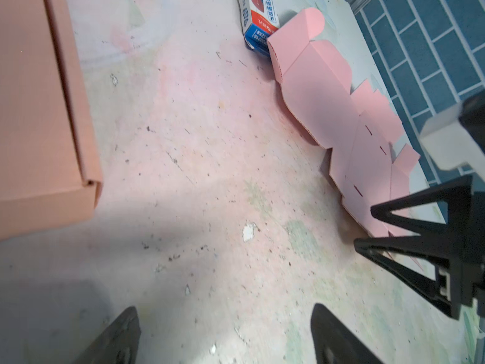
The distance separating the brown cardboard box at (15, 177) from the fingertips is 91mm.
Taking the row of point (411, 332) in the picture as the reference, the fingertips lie above it.
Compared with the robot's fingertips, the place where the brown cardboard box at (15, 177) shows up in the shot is higher.
